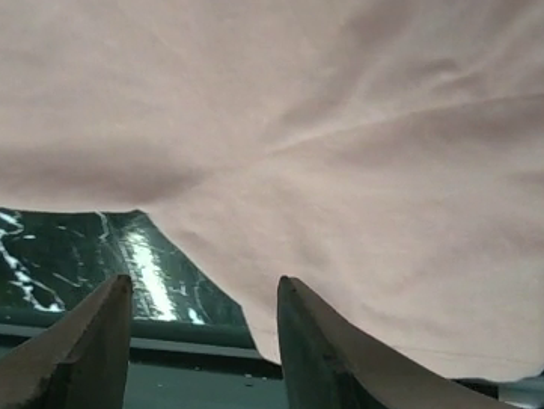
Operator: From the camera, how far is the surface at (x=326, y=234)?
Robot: About 277 mm.
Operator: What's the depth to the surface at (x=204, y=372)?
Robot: Approximately 373 mm.
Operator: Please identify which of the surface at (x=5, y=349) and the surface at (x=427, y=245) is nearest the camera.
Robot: I'd say the surface at (x=427, y=245).
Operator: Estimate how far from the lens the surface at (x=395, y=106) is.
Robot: I'd estimate 231 mm.
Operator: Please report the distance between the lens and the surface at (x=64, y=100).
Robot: Maybe 263 mm.
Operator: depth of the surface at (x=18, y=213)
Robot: Around 325 mm.
